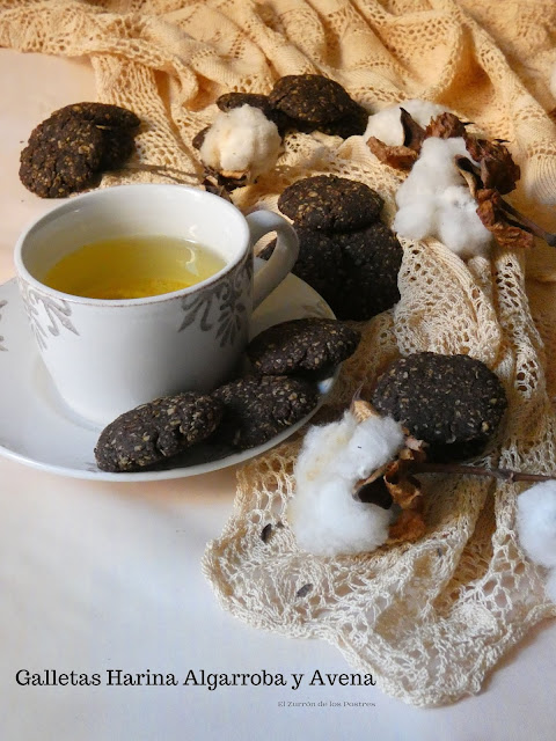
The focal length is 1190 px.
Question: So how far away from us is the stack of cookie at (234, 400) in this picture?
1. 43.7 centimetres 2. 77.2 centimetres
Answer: 1. 43.7 centimetres

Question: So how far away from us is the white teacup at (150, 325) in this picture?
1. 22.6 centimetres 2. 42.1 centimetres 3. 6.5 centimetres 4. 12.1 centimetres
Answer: 2. 42.1 centimetres

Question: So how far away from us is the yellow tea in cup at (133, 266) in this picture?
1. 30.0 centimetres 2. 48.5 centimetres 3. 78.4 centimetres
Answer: 2. 48.5 centimetres

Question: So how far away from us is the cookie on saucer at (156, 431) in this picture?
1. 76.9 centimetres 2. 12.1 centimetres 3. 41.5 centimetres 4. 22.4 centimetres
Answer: 3. 41.5 centimetres

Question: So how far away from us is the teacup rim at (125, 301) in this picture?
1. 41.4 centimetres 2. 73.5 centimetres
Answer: 1. 41.4 centimetres

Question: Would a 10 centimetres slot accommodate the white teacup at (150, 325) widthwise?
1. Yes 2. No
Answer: 1. Yes

